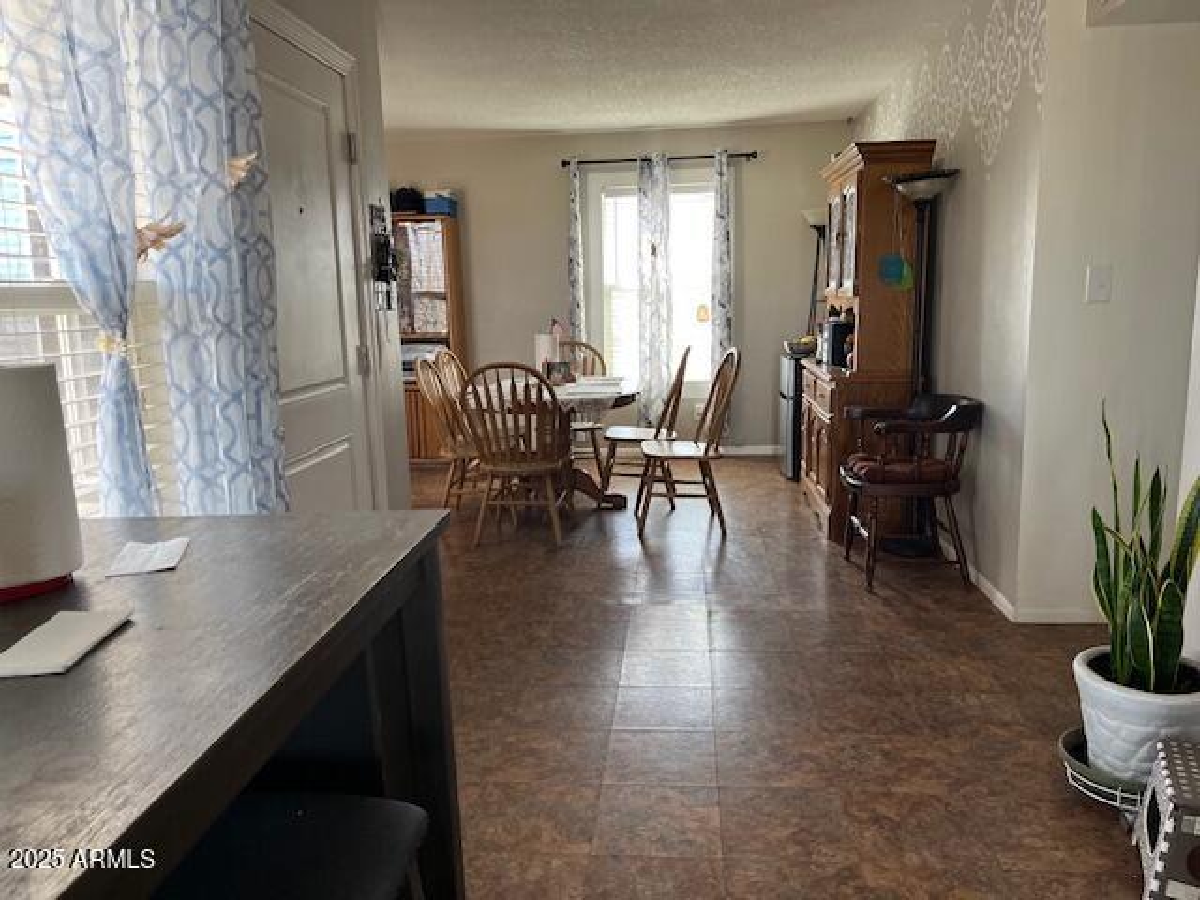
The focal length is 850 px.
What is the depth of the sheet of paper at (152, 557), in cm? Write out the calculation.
Opposite edges: (105, 574), (190, 539)
Real size ≈ 12.3 cm
Apparent size = √((190 − 105)² + (574 − 539)²) = 92 px
Distance = focal length × real size ÷ apparent size = 850 × 12.3 ÷ 92 = 113.6 cm
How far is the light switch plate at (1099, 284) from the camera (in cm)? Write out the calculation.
Opposite edges: (1097, 264), (1097, 303)
Real size ≈ 12.9 cm
Apparent size = 303 − 264 = 39 px
Distance = focal length × real size ÷ apparent size = 850 × 12.9 ÷ 39 = 281.2 cm
